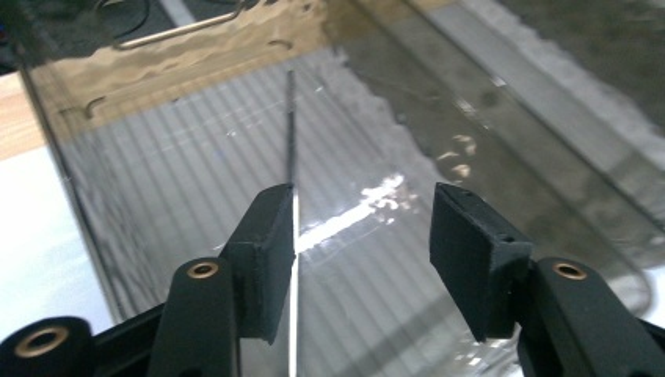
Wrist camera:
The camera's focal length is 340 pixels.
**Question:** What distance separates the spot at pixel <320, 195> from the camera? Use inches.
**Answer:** 8.2 inches

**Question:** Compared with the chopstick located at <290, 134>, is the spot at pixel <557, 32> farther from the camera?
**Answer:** yes

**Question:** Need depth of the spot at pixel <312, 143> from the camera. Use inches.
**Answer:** 8.9 inches

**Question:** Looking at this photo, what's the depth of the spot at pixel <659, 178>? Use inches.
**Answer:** 9.7 inches

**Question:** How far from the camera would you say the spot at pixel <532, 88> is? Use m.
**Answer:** 0.277 meters

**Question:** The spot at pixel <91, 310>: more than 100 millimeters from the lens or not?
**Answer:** yes

